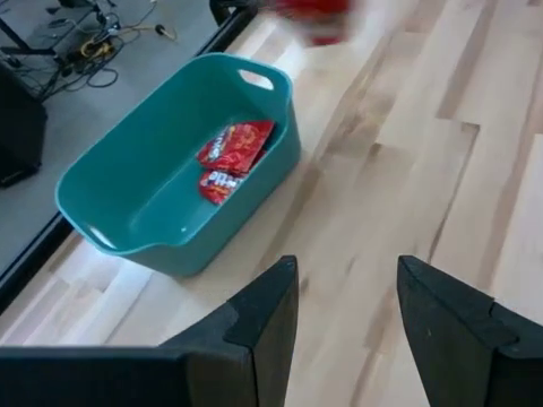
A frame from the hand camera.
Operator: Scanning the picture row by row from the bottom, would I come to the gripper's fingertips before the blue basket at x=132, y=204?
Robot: yes
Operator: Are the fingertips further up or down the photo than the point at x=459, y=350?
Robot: up
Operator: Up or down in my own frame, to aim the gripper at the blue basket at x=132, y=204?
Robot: down
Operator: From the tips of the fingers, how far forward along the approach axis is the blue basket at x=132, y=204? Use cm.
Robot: 25.6
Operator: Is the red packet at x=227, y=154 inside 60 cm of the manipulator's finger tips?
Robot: yes
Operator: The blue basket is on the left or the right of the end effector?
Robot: left
